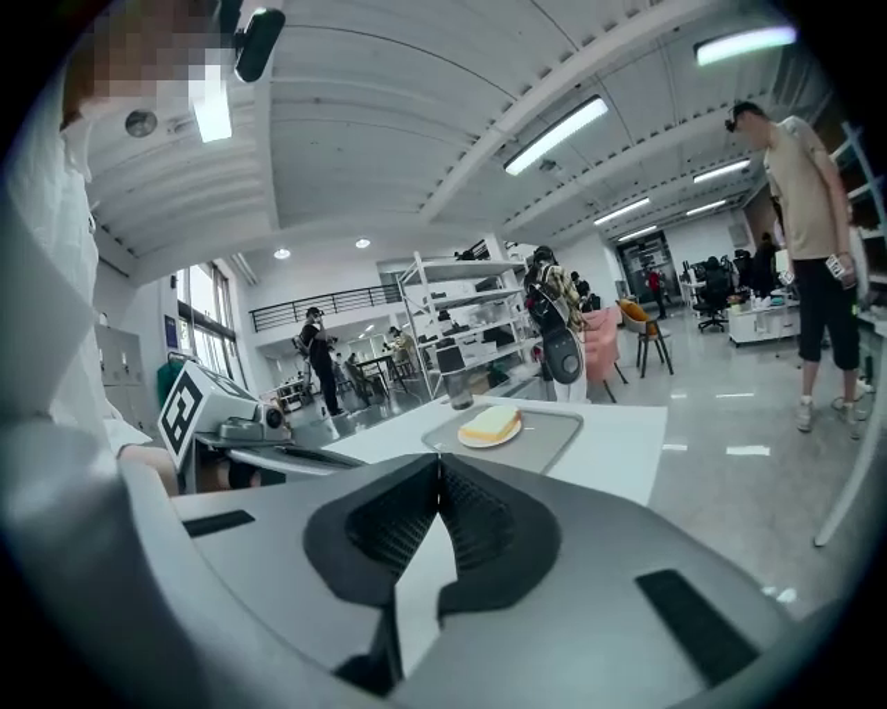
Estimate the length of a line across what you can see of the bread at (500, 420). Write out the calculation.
Actual span ≈ 14.2 cm
Edge pixels: (466, 438), (520, 411)
Span in pixels = √((520 − 466)² + (438 − 411)²) = 60 px
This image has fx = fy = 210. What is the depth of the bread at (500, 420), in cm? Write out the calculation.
Depth = focal length × actual span ÷ span in pixels = 210 × 14.2 ÷ 60 = 49.7 cm
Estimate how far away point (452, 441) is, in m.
0.503
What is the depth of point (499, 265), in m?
2.926
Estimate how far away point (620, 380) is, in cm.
200.5
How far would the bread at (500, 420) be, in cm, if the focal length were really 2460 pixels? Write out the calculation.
Depth = focal length × actual span ÷ span in pixels = 2460 × 14.2 ÷ 60 = 582.2 cm
